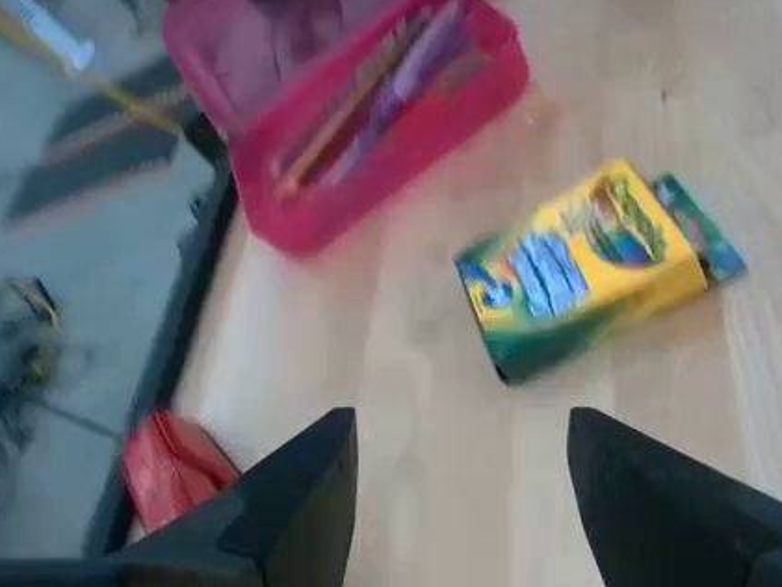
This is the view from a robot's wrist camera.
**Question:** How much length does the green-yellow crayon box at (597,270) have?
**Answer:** 11.5 centimetres

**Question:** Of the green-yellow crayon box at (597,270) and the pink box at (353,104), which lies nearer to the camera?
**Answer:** the green-yellow crayon box

